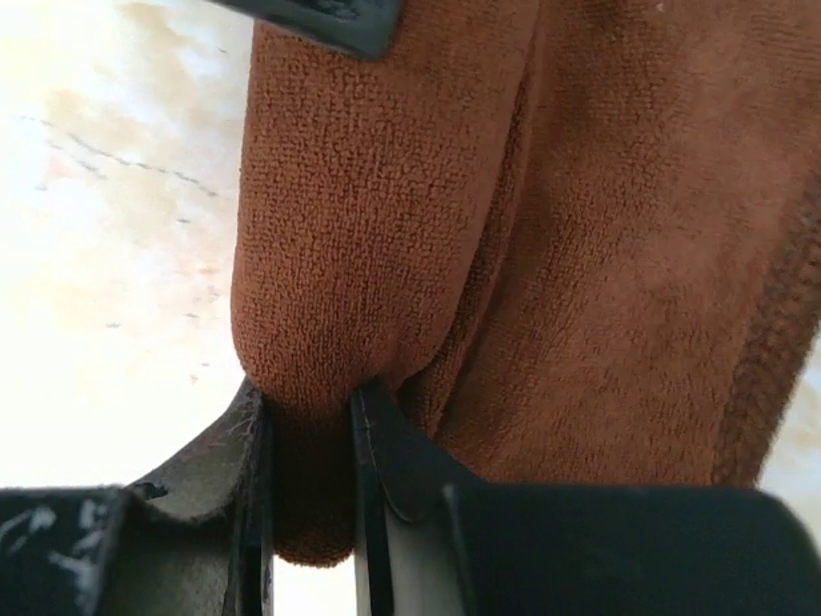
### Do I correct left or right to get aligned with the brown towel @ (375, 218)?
The lateral correction needed for the brown towel @ (375, 218) is to the right.

